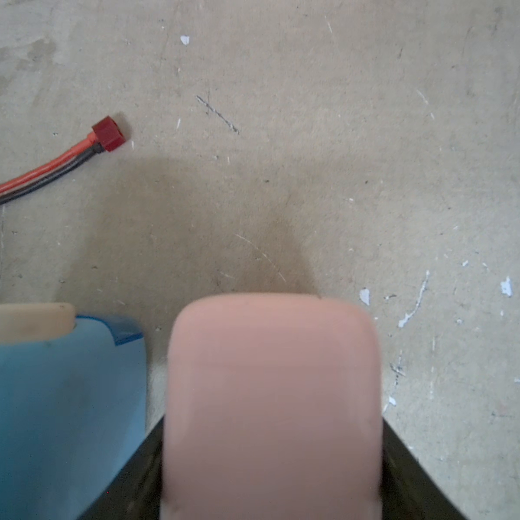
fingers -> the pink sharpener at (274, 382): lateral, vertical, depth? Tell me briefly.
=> 0.0 cm to the left, 3.6 cm up and 1.7 cm back.
